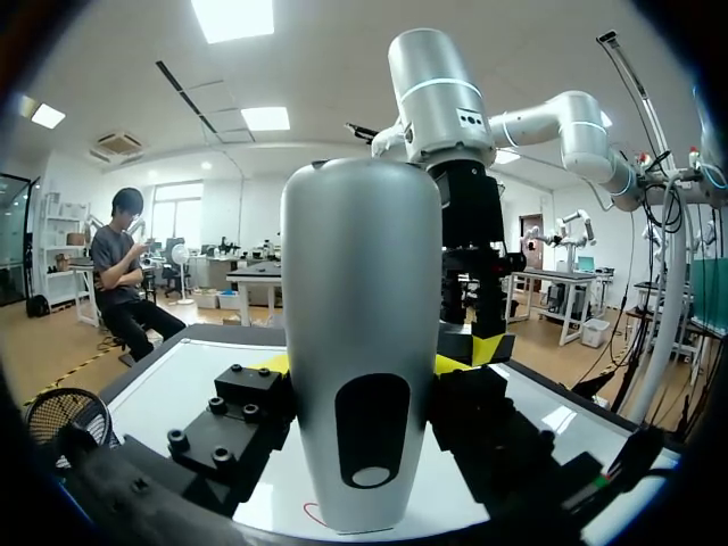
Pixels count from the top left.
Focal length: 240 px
- Ranking the spot at [211, 365] and the probe at pixel [361, 340] by distance from the camera, which comes out farther?
- The spot at [211, 365].
- How far off is the spot at [246, 104] from whoever took this picture, in centimetres?
- 209.4 centimetres.
- The spot at [246, 104] from the probe at pixel [361, 340], distance, in centimetres?
- 311.1 centimetres.
- What's the range from the camera to the spot at [208, 164], in centimetres?
- 354.2 centimetres.
- At what distance from the camera does the spot at [527, 405] appear, in centimetres?
- 21.6 centimetres.
